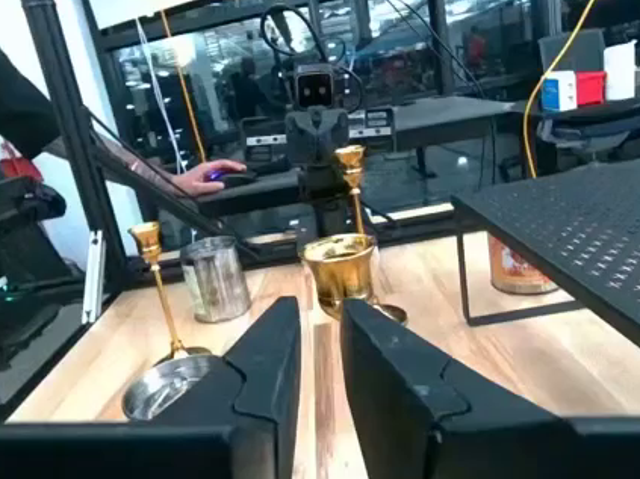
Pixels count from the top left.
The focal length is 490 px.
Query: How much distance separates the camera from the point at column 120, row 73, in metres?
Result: 3.211 metres, roughly.
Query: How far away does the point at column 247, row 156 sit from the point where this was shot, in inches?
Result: I'd say 22.9 inches.
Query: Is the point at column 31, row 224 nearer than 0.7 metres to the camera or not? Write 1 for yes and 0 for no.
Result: 0
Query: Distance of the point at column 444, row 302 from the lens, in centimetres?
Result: Estimated at 56.3 centimetres.
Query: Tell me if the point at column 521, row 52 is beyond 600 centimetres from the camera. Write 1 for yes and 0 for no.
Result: 0
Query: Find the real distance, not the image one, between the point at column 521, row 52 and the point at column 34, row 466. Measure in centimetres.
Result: Just about 421.1 centimetres.
